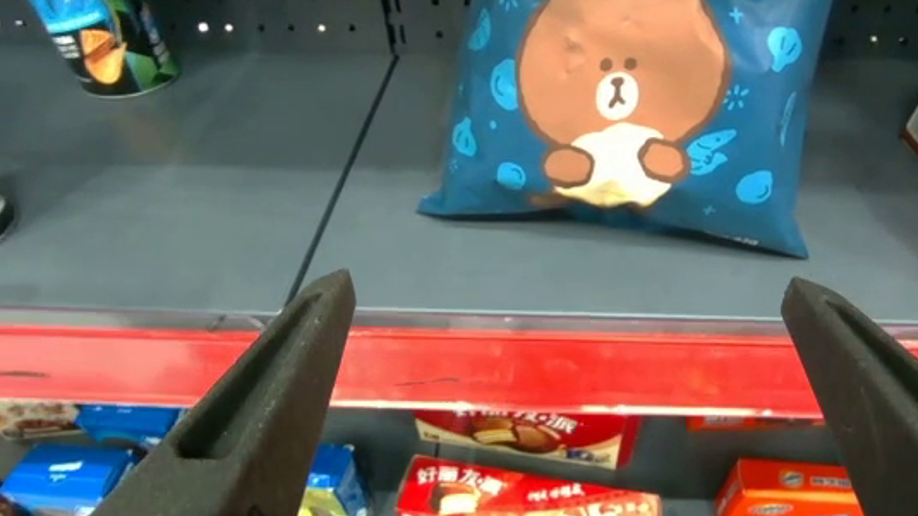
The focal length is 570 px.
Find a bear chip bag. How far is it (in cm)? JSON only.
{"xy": [630, 103], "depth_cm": 24.6}
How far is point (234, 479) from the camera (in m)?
0.071
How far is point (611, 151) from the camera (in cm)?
26.0
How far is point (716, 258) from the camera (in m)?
0.310
